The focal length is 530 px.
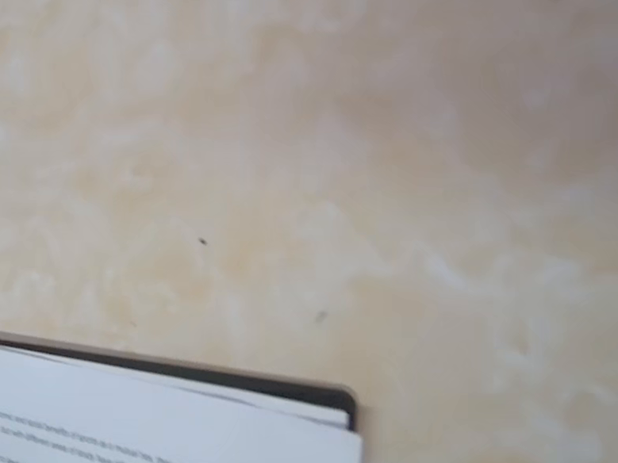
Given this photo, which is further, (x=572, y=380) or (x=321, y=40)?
(x=321, y=40)

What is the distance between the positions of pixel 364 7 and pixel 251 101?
2.02 inches

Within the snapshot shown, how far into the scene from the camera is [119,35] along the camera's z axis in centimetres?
24.1

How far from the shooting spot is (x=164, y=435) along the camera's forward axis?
0.21 metres

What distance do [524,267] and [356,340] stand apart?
56mm

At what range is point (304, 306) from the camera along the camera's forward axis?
212 millimetres

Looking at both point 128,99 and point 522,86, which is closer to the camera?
point 522,86

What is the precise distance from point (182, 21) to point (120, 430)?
0.562 ft

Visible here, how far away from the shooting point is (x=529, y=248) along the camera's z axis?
204mm

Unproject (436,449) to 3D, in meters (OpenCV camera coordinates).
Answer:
(0.039, 0.069, 0.199)

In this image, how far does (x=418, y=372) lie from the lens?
0.20 m

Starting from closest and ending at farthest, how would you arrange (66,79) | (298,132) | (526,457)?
(526,457) → (298,132) → (66,79)

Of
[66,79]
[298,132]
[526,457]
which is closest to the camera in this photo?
[526,457]

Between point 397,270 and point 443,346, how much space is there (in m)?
0.03

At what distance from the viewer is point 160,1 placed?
0.786ft

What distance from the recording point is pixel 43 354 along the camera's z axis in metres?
0.23

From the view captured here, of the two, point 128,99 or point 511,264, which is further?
point 128,99

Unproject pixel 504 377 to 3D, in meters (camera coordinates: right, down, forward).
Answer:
(0.058, 0.045, 0.199)

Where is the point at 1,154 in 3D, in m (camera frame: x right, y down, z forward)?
(-0.156, -0.039, 0.245)

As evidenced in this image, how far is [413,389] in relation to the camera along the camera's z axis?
0.20 meters

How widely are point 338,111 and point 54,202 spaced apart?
0.13m

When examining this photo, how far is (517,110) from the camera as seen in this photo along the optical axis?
0.688ft
